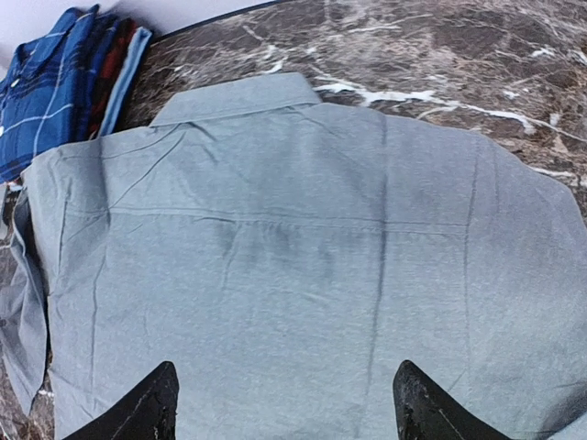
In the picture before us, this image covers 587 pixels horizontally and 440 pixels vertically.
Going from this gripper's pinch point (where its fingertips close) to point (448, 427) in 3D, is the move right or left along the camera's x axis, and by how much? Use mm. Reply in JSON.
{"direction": "right", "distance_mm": 38}

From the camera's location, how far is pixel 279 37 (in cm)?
28.0

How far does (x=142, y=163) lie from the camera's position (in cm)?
28.0

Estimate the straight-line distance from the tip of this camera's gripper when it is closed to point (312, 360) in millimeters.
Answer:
116

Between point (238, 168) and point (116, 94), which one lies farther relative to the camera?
point (116, 94)

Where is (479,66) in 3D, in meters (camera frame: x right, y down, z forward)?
(0.160, -0.127, 0.204)

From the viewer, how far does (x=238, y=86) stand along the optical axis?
267mm

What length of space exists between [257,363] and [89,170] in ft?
0.787

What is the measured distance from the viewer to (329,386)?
191 mm

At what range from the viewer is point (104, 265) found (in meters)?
0.282

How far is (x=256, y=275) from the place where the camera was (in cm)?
22.6

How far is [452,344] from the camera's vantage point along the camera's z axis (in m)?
0.172

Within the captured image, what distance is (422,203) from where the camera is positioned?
0.201 metres

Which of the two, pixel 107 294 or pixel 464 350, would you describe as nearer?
pixel 464 350

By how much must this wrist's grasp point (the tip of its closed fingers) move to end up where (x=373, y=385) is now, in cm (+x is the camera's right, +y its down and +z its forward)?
(5.8, 5.6, 8.8)

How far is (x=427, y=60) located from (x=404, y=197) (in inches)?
4.88

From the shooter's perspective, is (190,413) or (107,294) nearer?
(190,413)

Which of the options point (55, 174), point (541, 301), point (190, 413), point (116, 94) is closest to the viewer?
point (541, 301)

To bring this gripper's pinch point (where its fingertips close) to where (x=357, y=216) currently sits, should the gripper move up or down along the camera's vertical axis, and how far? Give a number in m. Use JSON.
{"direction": "up", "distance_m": 0.055}

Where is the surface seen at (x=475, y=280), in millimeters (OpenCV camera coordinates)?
(124, 39, 177)

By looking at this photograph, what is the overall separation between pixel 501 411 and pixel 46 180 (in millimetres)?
429

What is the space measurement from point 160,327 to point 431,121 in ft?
0.904

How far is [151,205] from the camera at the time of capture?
0.895 feet

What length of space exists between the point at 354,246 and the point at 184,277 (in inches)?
5.41

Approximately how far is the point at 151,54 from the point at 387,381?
442 millimetres

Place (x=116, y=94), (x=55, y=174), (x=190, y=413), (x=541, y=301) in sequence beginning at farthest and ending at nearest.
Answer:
(x=116, y=94) > (x=55, y=174) > (x=190, y=413) > (x=541, y=301)

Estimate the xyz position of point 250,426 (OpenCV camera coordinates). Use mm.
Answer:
(-26, 155, 201)
